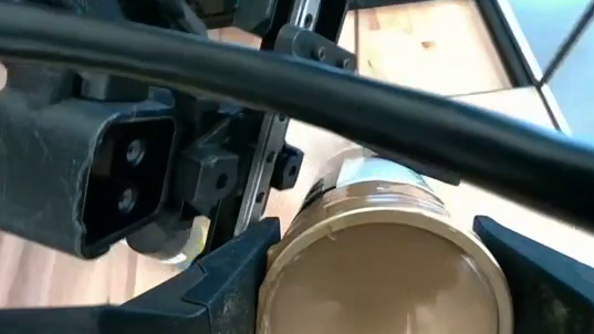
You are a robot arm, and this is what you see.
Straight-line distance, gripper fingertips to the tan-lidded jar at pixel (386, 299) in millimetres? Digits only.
28
